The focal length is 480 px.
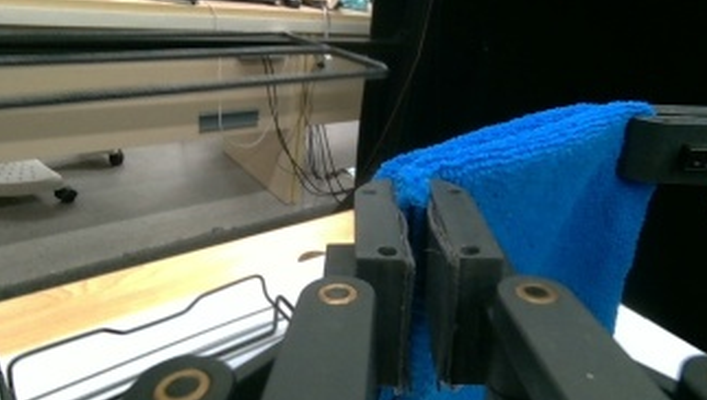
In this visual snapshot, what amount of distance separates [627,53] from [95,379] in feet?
4.22

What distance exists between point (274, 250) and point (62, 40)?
0.68 meters

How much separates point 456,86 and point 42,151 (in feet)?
4.11

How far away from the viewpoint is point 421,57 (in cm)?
148.0

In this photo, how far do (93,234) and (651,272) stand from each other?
1.65 metres

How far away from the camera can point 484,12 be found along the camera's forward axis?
1458 mm

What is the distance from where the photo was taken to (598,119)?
16.8 cm

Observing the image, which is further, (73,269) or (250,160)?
(250,160)

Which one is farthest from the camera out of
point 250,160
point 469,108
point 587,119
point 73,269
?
point 250,160

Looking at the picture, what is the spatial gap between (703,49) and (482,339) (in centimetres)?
126.4

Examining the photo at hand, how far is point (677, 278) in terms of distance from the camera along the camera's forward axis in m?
1.14

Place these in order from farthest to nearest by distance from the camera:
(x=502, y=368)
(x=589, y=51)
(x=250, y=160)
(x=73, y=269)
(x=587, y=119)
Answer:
(x=250, y=160) > (x=73, y=269) > (x=589, y=51) > (x=587, y=119) > (x=502, y=368)

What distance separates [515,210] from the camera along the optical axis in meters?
0.14

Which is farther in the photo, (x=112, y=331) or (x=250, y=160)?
(x=250, y=160)

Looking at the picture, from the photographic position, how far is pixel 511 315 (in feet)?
0.22

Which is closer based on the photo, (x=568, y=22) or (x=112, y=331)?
(x=112, y=331)

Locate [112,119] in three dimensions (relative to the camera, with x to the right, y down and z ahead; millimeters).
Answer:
(-695, -234, 1370)

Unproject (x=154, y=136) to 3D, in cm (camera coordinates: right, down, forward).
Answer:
(-61.6, -19.7, 147.0)

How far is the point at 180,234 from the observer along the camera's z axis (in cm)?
163.0

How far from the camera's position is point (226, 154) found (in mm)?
2271

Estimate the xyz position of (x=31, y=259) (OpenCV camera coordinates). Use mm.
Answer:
(-954, 175, 1411)

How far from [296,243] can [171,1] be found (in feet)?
3.51

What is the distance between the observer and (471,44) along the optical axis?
1510 mm
